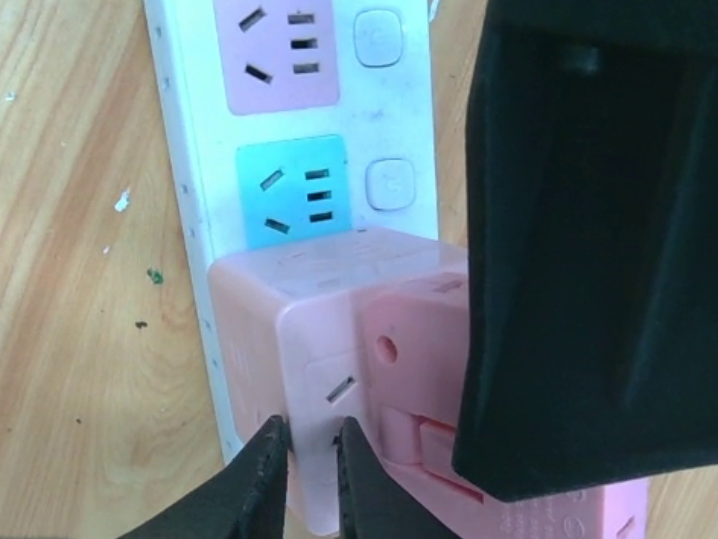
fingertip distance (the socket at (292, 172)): 78 millimeters
